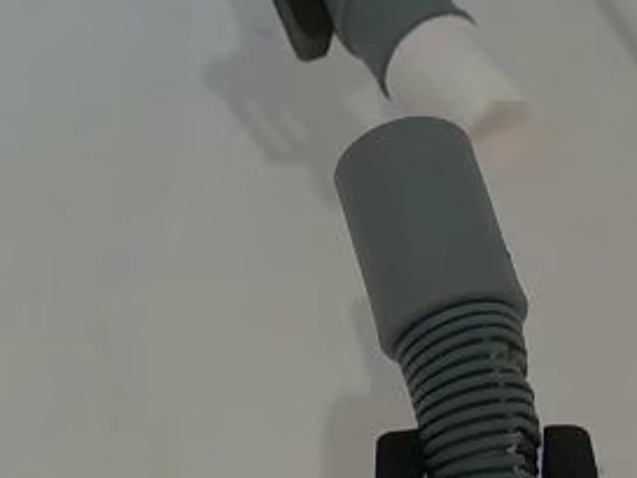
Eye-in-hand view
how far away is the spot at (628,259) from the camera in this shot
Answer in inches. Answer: about 16 in
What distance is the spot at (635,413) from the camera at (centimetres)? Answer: about 36 cm
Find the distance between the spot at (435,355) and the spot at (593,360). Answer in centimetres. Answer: about 22 cm
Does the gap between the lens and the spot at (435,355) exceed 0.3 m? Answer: nope
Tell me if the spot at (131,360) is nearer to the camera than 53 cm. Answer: yep
